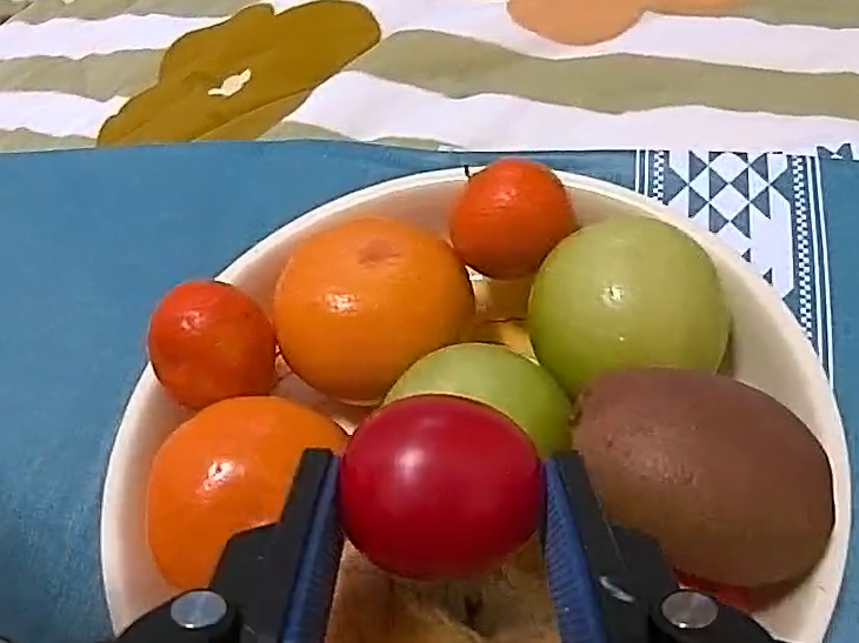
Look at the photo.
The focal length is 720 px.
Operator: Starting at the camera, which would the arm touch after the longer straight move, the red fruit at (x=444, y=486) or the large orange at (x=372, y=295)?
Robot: the large orange
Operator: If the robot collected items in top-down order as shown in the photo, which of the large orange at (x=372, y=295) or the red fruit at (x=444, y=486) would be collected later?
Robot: the red fruit
